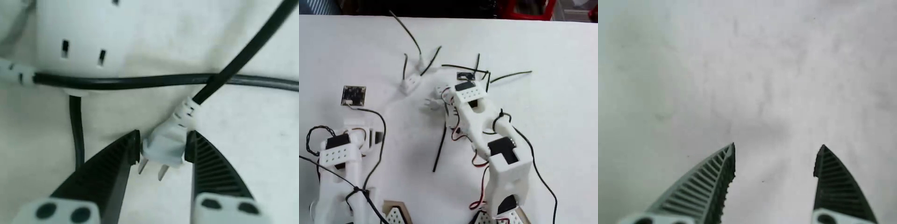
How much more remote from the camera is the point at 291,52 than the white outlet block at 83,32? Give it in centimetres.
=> 2.7
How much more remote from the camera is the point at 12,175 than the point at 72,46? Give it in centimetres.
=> 7.1
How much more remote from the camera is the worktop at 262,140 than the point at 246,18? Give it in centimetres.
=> 3.8
